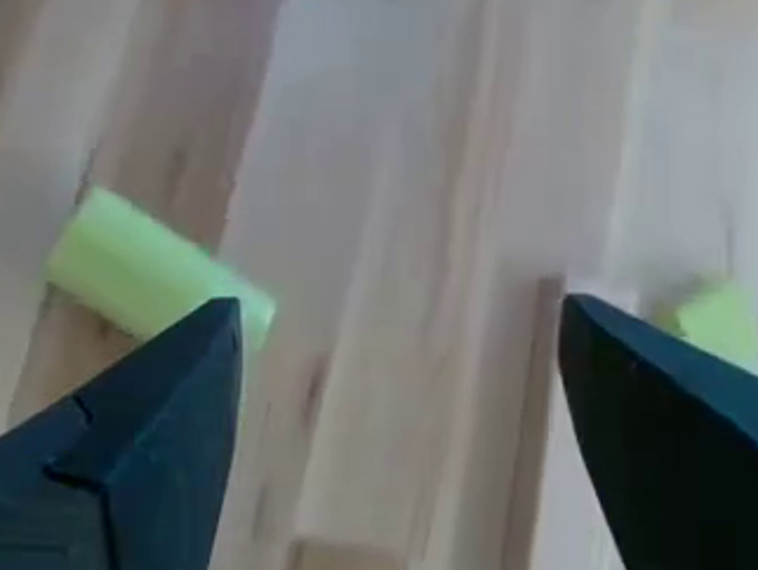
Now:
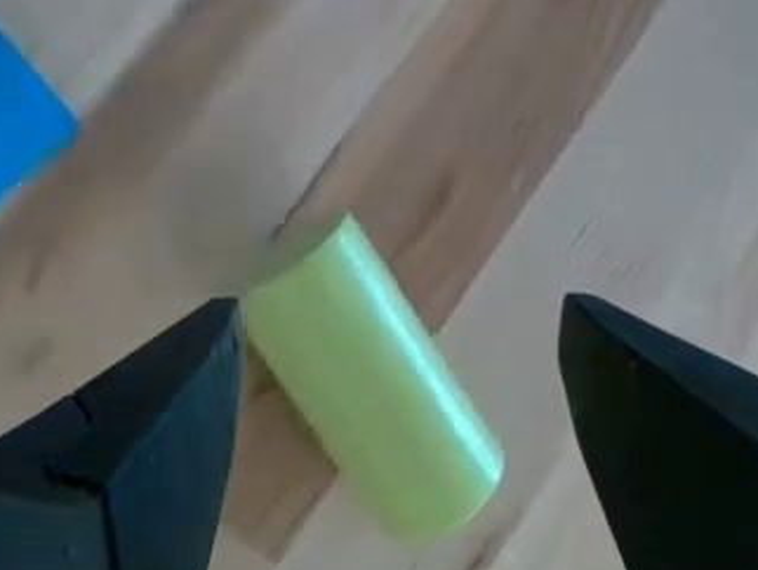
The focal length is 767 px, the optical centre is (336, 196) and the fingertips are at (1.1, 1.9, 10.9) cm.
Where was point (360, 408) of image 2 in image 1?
[159, 312]
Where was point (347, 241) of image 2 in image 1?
[111, 209]
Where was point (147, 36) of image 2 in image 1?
out of view
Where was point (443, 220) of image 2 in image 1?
[189, 174]
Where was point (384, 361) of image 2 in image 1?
[175, 278]
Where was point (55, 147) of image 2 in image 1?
out of view
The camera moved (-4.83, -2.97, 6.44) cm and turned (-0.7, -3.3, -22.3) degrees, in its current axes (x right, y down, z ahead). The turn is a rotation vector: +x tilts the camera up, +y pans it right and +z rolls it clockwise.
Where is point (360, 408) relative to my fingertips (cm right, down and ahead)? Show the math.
Same point in image 1: (159, 312)
Lens distortion: small
Corrected for the turn = (159, 312) rotated by (0.7, 3.3, 22.3) degrees = (176, 235)
Shift in x = 176 - 360 = -184 px
Pixels from centre = 176 - 336 = -160 px
Depth = (focal length * move right - pixels from centre * move ahead) / shift = (767 * (-4.83) - (-160) * 6.44) / (-184) = (-3704.61 - (-1030.4)) / (-184) = -2674.21 / (-184) = 14.5 cm
Right of the camera = (x - centre x) * depth / focal length = (360 - 336) * 14.5 / 767 = 0.5 cm
Down from the camera = (y - centre y) * depth / focal length = (408 - 196) * 14.5 / 767 = 4.0 cm
From the fingertips = (right, down, depth) - fingertips = (0.5, 4.0, 14.5) - (1.1, 1.9, 10.9) = (-0.6, 2.1, 3.6) cm
Would closing now pinch that exact spot? no
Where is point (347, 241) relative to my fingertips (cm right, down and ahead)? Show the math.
Same point in image 1: (111, 209)
Lens distortion: small
Corrected for the turn = (111, 209) rotated by (0.7, 3.3, 22.3) degrees = (171, 123)
Shift in x = 171 - 347 = -176 px
Pixels from centre = 171 - 336 = -165 px
Depth = (focal length * move right - pixels from centre * move ahead) / shift = (767 * (-4.83) - (-165) * 6.44) / (-176) = (-3704.61 - (-1062.6)) / (-176) = -2642.01 / (-176) = 15.0 cm
Right of the camera = (x - centre x) * depth / focal length = (347 - 336) * 15.0 / 767 = 0.2 cm
Down from the camera = (y - centre y) * depth / focal length = (241 - 196) * 15.0 / 767 = 0.9 cm
From the fingertips = (right, down, depth) - fingertips = (0.2, 0.9, 15.0) - (1.1, 1.9, 10.9) = (-0.9, -1.0, 4.1) cm
Would closing now pinch that exact spot? no
